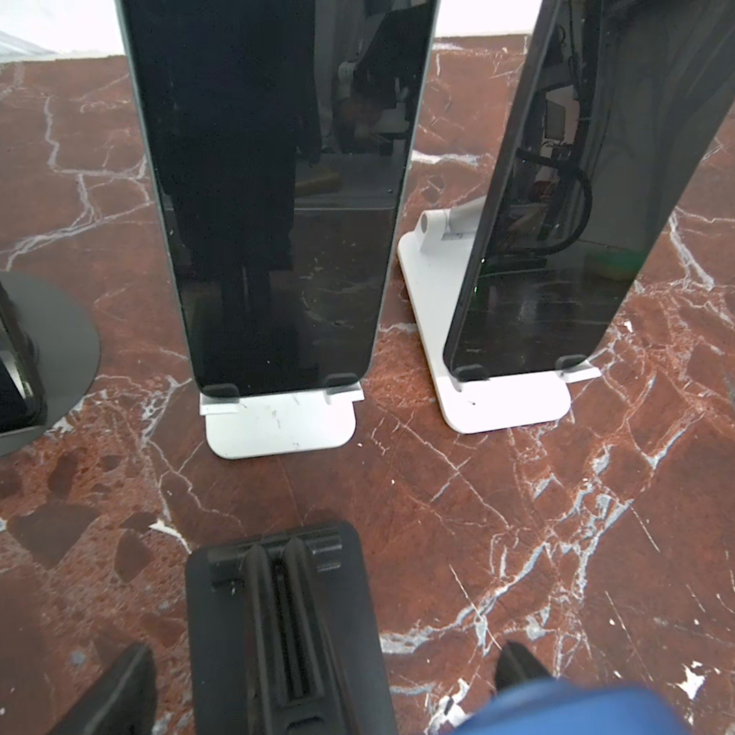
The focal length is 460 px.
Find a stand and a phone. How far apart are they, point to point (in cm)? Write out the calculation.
Stand: pixel (305, 420), depth: about 20.7 cm
Phone: pixel (634, 72), depth: about 12.9 cm
Offset in the image plane: about 13.4 cm
Depth offset = 20.7 - 12.9 = 7.8 cm
Total distance = sqrt(offset in the image plane^2 + depth offset^2) = sqrt(13.4^2 + 7.8^2) = 15.5 cm
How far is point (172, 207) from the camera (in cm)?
12.7
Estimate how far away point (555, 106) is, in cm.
13.1
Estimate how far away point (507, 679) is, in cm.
8.9
